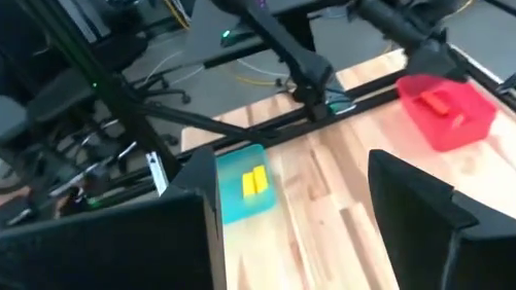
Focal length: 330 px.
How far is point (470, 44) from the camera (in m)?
2.17
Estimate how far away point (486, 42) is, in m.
2.14
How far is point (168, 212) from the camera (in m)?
0.05
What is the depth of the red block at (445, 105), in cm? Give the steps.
Physical span ≈ 13.8 cm
Edge pixels: (417, 125), (473, 86)
Apparent span = √((473 − 417)² + (125 − 86)²) = 68 px
Distance from the camera = focal length × physical span / apparent span = 330 × 13.8 / 68 = 67.0 cm
